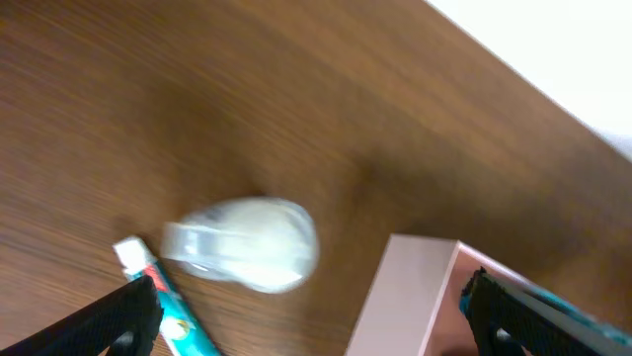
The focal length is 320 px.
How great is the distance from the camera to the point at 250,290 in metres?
0.284

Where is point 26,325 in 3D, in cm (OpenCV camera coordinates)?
(-20.9, 10.6, 22.8)

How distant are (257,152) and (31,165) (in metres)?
0.172

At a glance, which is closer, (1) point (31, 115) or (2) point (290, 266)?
(2) point (290, 266)

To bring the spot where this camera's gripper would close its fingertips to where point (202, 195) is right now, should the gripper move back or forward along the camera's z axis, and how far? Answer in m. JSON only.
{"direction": "forward", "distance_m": 0.185}

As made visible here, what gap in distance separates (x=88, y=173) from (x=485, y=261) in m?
0.327

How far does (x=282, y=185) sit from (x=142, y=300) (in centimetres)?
22.1

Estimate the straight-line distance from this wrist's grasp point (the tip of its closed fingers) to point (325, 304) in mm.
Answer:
228

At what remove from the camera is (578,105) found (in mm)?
443

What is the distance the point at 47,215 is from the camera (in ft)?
0.788

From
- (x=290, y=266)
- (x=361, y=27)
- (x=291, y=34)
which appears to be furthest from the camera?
(x=361, y=27)

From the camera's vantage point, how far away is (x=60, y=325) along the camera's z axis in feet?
0.215

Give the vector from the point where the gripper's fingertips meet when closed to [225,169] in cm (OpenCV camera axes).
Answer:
(-8.1, -4.2, 19.4)

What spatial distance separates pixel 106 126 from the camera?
0.260 metres

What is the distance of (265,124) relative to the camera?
0.306m

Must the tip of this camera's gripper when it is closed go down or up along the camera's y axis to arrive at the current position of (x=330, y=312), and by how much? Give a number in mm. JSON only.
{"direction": "down", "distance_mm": 95}

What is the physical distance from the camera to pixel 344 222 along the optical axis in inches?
12.69

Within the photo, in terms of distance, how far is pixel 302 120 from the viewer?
32.0cm

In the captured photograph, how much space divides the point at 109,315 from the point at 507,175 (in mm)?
443

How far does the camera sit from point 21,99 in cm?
24.3

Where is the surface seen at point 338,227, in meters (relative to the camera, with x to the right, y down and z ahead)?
(0.021, 0.049, 0.319)

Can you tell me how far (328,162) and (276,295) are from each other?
0.135 meters

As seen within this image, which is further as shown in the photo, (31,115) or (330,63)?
(330,63)

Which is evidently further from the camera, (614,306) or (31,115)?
(614,306)

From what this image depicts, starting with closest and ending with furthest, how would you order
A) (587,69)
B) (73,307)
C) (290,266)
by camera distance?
(290,266)
(73,307)
(587,69)

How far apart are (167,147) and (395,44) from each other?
0.891 feet

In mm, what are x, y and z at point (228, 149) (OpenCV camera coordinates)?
(-80, -26, 292)
